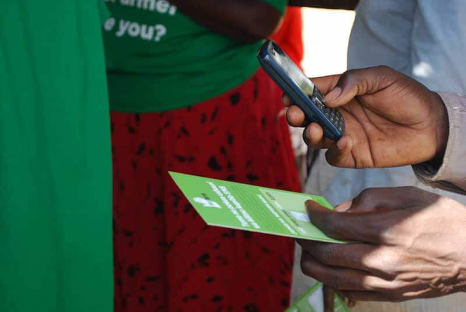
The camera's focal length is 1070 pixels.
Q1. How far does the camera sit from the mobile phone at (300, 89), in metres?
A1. ~0.913m.

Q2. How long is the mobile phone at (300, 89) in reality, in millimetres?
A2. ~103mm.

